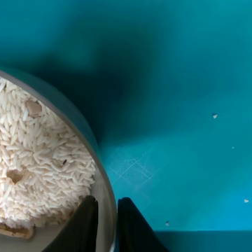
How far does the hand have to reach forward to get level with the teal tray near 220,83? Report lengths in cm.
Roughly 3.4 cm ahead of the tips.
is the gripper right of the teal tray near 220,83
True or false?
False
